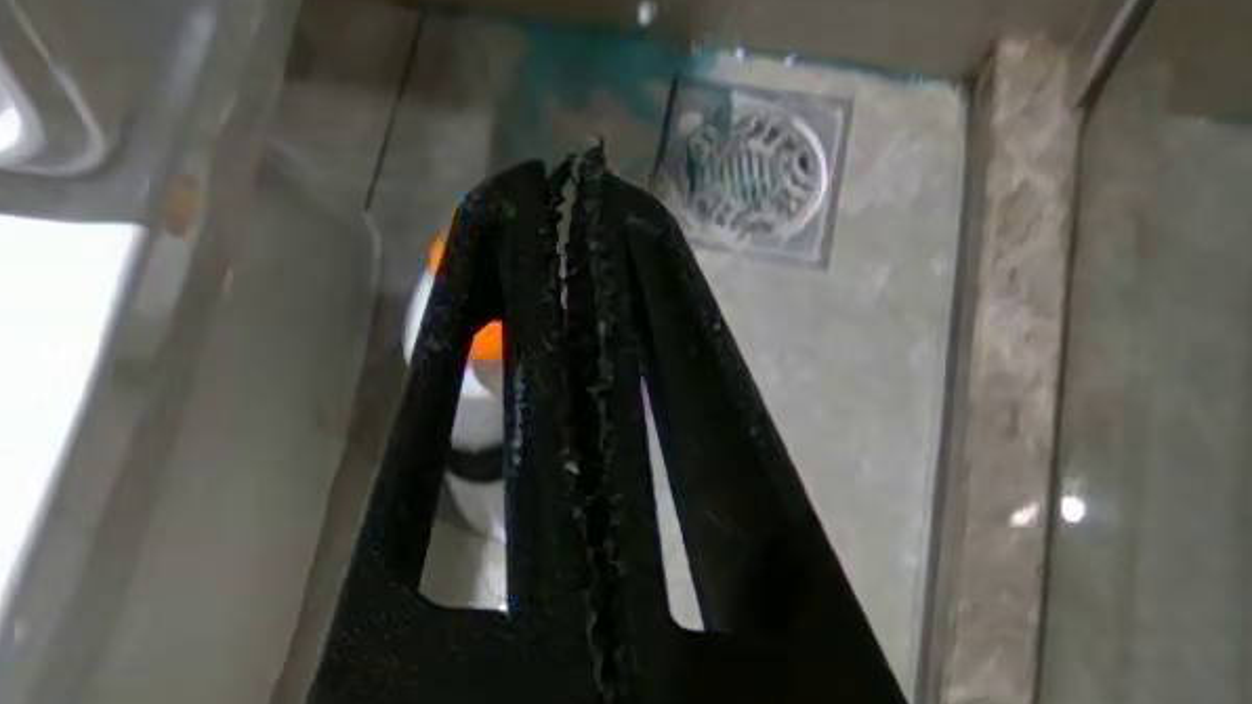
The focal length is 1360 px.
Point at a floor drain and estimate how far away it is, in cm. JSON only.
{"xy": [753, 169], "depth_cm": 75.7}
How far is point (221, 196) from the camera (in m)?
0.360
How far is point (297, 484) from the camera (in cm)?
66.2
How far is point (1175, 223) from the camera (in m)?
0.671
